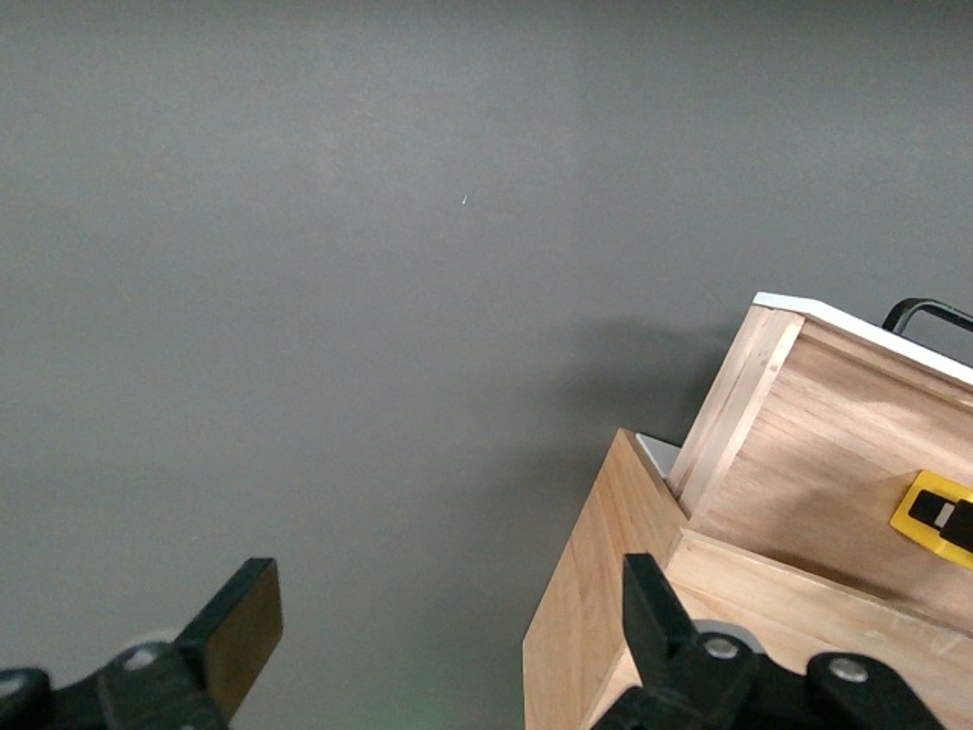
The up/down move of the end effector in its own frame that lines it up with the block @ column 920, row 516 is 58 millimeters down.
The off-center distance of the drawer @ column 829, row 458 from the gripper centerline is 247 millimeters to the right.
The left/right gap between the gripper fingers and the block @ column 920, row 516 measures 304 millimeters to the right.
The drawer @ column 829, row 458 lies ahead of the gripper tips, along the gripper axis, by 246 millimeters.
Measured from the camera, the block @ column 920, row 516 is 401 millimeters away.
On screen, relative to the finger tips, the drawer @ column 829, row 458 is higher.
